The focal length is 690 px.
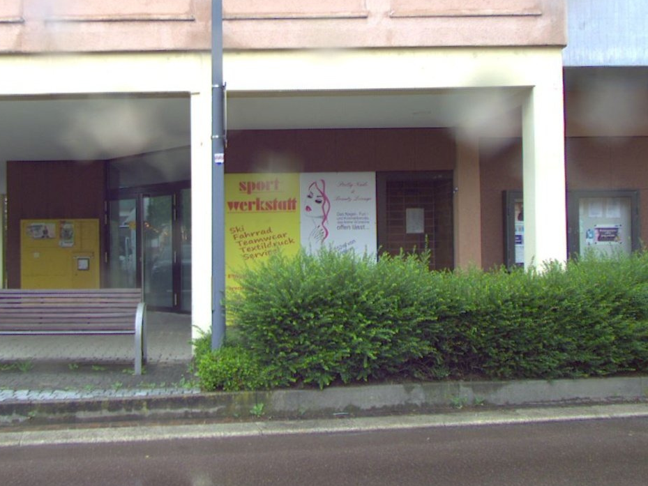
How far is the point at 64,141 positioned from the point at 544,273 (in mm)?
7760

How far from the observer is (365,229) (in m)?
11.1

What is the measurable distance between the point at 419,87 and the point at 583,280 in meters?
2.75

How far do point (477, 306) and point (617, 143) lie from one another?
233 inches

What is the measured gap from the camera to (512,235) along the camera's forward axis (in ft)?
36.6

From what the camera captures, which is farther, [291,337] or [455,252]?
[455,252]

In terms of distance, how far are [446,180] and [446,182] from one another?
52 millimetres

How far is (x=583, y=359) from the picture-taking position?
7568 mm

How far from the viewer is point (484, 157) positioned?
11.3m

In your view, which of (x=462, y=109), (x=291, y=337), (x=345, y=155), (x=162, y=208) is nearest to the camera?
(x=291, y=337)

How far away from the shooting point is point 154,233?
41.5ft

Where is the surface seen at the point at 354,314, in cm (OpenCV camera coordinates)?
(26, 64, 655)

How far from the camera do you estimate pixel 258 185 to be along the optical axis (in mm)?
10819

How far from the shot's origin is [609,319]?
736 centimetres

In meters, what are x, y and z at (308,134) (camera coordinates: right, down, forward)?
(-0.26, -1.61, 10.81)

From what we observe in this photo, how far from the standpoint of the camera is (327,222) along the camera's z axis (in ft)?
36.0

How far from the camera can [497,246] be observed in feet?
37.0

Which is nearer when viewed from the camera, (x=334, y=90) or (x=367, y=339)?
(x=367, y=339)

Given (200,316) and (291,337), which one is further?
(200,316)

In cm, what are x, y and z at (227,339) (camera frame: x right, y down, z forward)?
(-101, 98, 722)

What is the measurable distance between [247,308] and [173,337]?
134 inches

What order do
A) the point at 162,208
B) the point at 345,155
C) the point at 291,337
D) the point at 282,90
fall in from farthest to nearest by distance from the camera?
the point at 162,208 → the point at 345,155 → the point at 282,90 → the point at 291,337

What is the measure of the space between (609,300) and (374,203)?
4328 mm
